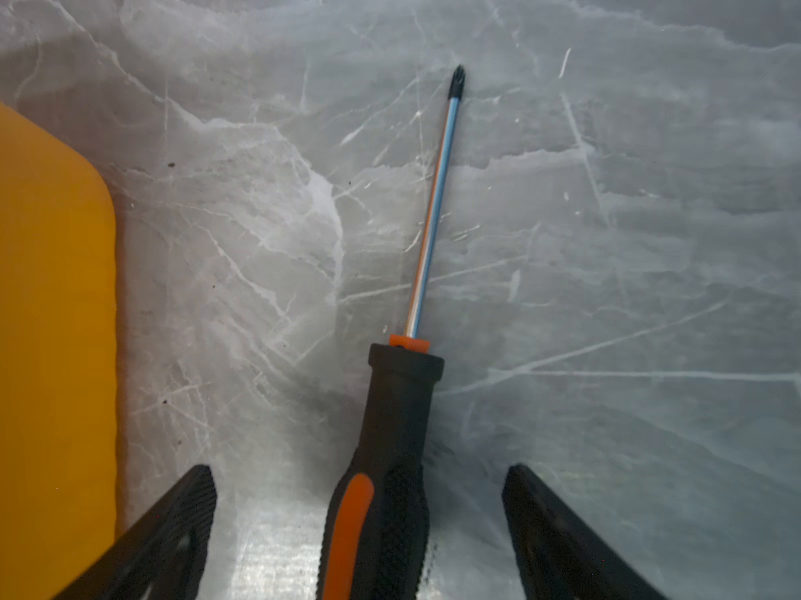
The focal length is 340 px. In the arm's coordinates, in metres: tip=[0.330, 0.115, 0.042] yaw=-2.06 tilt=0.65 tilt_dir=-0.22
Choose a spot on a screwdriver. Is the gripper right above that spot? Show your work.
Screwdriver: at (377, 517)
Where the gripper would land: (363, 481)
Offset right in the image: about 0.004 m
Offset up in the image: about -0.007 m
Image right, in the arm's axes = (cos(yaw), sin(yaw)) = (cos(-2.06), sin(-2.06)) = (-0.470, -0.883)
Image up, in the arm's axes = (-sin(yaw), cos(yaw)) = (0.883, -0.470)
Move = offset right * image right + offset up * image up = 0.004 * (-0.470, -0.883) + (-0.007) * (0.883, -0.470) = (-0.008, 0.000) m
New position = tip + move = (0.330, 0.115) + (-0.008, 0.000) = (0.322, 0.115) m
Length of the move = sqrt((-0.008)^2 + 0.000^2) = 0.008 m
Lined up (within 0.02 m)? 0.008 < 0.02, so yes
